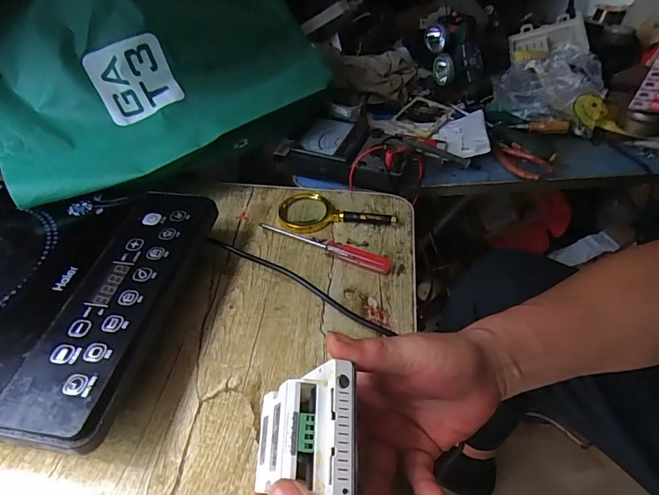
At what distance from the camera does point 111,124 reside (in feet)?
1.95

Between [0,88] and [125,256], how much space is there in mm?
359

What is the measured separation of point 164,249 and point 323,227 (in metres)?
0.20

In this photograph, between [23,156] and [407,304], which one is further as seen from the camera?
[23,156]

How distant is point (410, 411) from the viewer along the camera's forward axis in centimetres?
31.4

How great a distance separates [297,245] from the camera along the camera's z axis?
517mm

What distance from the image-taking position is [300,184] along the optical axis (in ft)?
2.06

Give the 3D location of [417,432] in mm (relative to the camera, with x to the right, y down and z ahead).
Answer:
(65, 136, 312)

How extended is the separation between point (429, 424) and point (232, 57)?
628 millimetres

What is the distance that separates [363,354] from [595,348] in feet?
0.65

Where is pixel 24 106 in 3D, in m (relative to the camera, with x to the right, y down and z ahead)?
(-0.410, -0.189, 0.570)

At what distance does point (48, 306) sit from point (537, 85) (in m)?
0.80

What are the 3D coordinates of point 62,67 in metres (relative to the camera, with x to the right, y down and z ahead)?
(-0.367, -0.247, 0.582)

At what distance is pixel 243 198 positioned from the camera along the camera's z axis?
586 millimetres

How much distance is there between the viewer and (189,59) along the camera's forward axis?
0.66 m

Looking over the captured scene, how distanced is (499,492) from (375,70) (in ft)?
2.55

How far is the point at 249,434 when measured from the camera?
359 mm

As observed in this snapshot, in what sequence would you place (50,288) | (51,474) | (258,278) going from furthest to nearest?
(258,278) → (50,288) → (51,474)

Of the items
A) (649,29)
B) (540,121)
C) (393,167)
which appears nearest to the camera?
(393,167)

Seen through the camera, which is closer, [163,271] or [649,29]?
[163,271]

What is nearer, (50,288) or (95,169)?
(50,288)

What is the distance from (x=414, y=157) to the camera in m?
0.57

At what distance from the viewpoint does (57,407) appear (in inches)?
12.29
